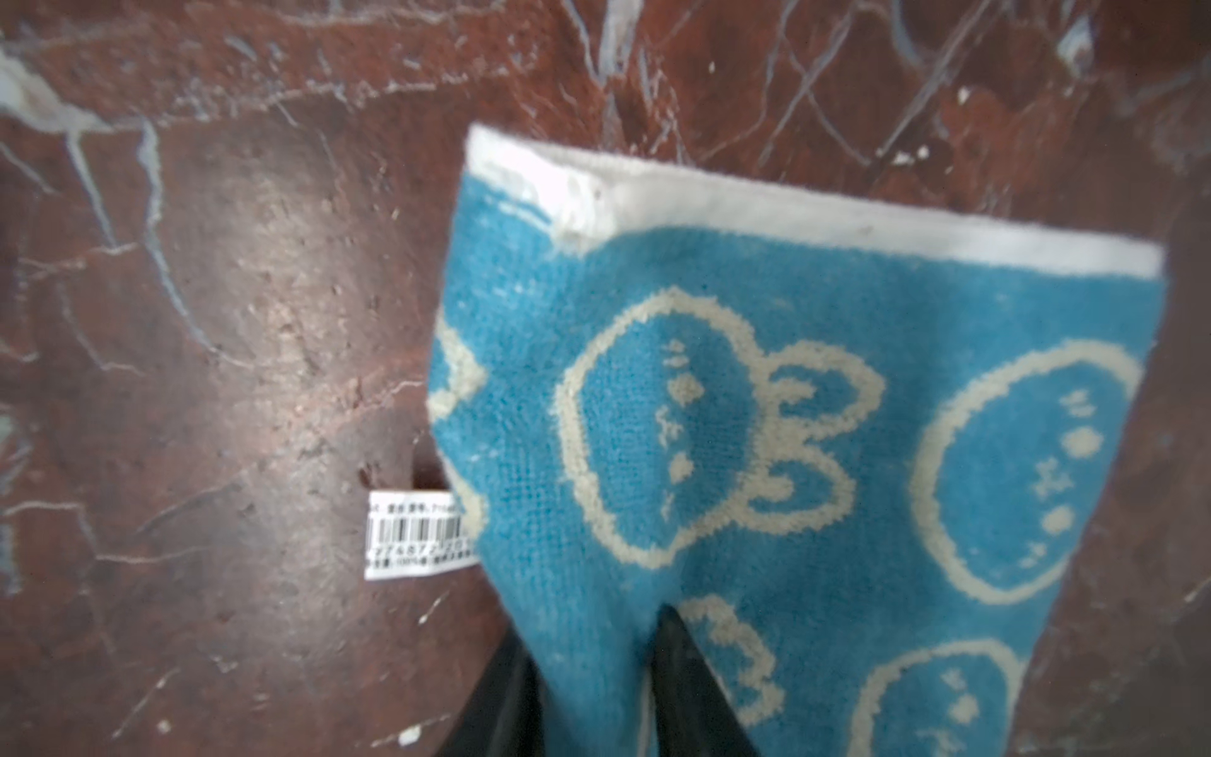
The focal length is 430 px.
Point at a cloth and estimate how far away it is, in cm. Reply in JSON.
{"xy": [819, 393], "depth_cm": 9.2}
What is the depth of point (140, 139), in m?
0.076
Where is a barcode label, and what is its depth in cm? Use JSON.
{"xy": [420, 534], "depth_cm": 9.1}
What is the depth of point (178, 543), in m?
0.085
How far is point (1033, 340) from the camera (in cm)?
9.4
